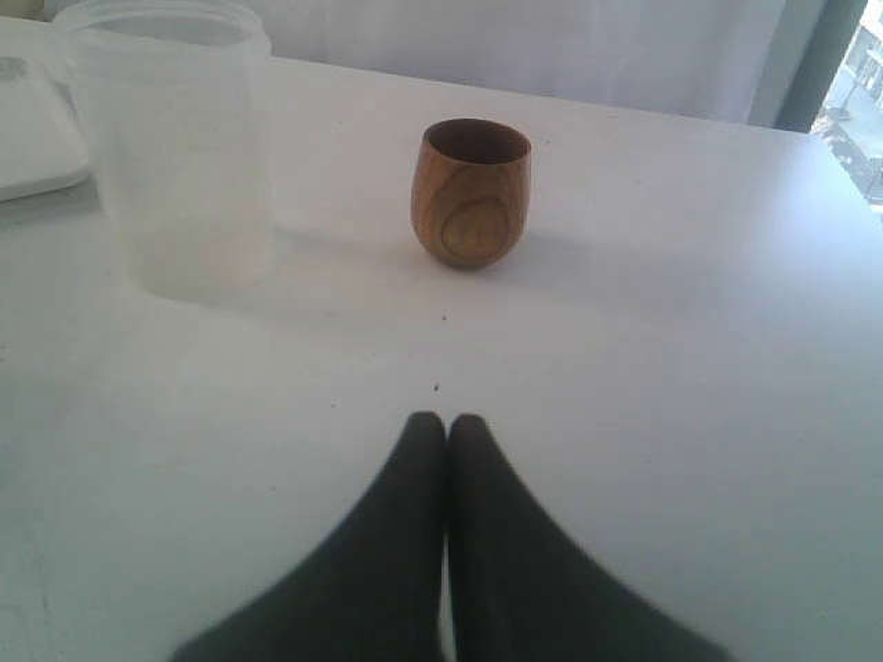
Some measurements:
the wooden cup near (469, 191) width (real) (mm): 71
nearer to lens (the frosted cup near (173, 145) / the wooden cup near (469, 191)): frosted cup
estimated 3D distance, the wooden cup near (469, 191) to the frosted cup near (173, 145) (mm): 157
